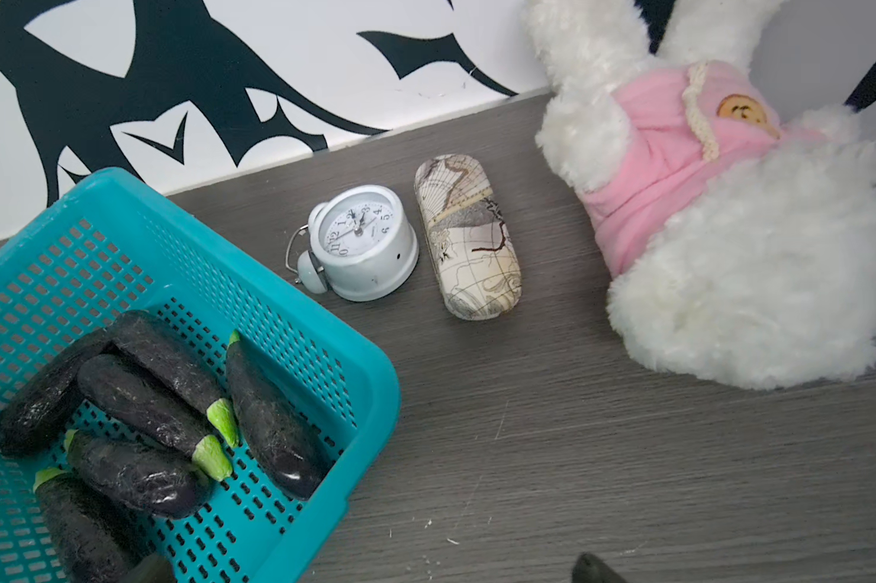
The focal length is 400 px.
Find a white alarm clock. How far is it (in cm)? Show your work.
Pixel: (364, 240)
Edge pixels: (306, 229), (418, 256)
Size in the image = sqrt((418 - 306)^2 + (256 - 229)^2) = 115 px
Real size: about 9.7 cm
Depth = focal length * real size / size in the image = 400 * 9.7 / 115 = 33.7 cm
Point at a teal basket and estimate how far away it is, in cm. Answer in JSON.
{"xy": [370, 381], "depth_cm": 20.0}
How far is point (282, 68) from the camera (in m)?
0.412
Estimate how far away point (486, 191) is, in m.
0.327
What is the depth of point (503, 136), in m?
0.397
